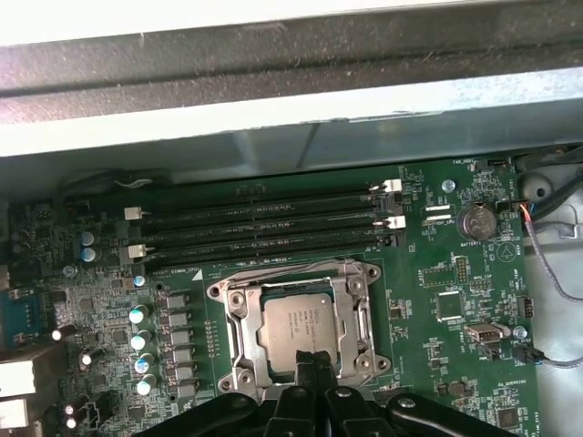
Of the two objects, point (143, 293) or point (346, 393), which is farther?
point (143, 293)

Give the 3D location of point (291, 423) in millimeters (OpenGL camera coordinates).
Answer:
(0, -50, -88)

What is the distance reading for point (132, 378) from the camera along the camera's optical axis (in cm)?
20.9

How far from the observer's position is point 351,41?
2.51 inches

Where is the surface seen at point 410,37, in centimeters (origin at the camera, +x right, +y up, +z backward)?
(2.1, 3.3, -6.4)

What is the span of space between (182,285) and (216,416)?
0.12 m

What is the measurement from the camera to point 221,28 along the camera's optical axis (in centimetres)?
6.2

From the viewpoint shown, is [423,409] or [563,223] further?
[563,223]

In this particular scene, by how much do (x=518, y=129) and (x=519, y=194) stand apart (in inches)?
3.89

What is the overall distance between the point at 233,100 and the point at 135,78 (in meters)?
0.02

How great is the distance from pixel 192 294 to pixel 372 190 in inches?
4.77

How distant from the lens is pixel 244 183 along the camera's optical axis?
0.695 ft

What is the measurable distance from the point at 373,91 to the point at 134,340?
19.2 cm

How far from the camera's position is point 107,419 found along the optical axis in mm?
204

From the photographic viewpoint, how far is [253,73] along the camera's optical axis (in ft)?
0.21

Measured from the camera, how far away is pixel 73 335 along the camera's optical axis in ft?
0.68

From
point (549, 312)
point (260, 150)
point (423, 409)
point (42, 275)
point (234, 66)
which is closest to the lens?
point (234, 66)

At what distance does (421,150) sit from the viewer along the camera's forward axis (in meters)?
0.19

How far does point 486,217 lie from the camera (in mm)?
213

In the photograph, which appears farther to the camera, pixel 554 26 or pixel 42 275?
pixel 42 275

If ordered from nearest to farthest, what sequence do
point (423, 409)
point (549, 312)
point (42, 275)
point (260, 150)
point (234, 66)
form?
point (234, 66) < point (423, 409) < point (260, 150) < point (42, 275) < point (549, 312)

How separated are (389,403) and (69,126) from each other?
0.10 m

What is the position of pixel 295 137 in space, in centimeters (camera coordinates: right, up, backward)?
(0.1, 3.1, -13.0)
